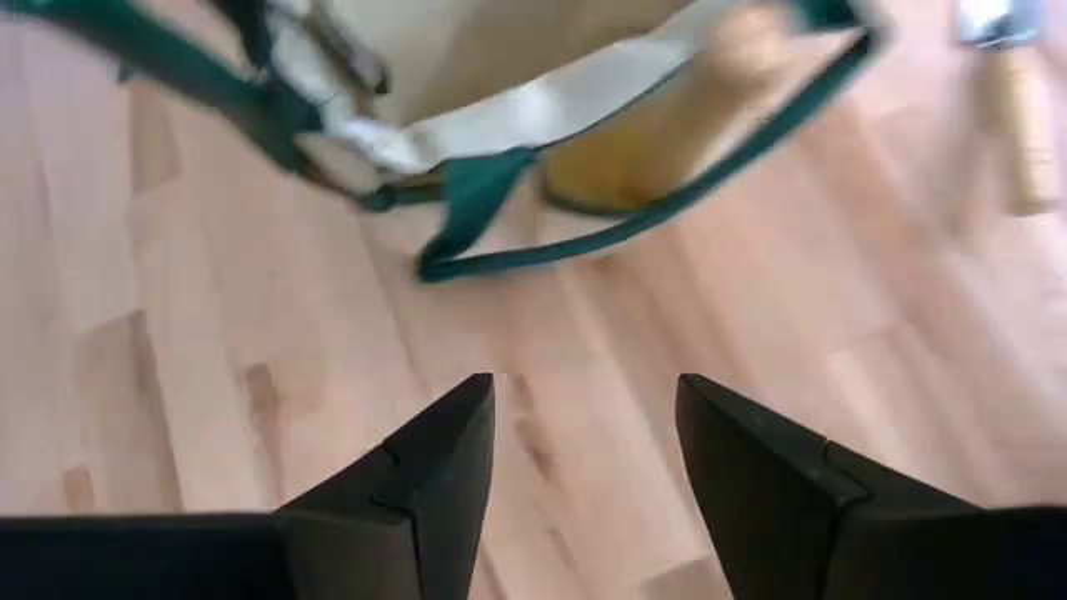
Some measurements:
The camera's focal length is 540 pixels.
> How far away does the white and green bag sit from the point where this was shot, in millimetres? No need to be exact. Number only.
275
